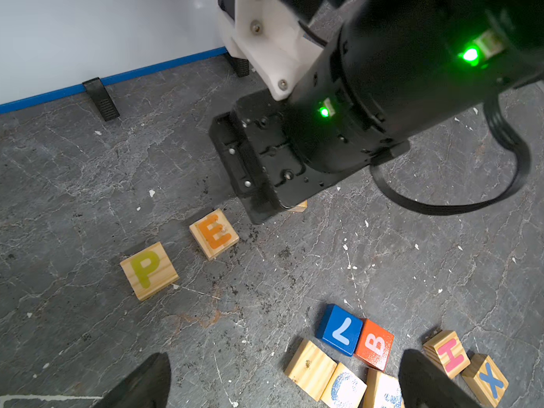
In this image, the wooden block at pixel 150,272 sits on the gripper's left.
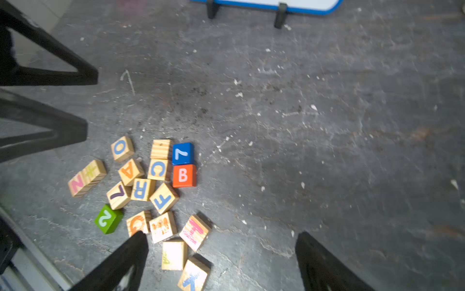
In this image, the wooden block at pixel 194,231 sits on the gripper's left.
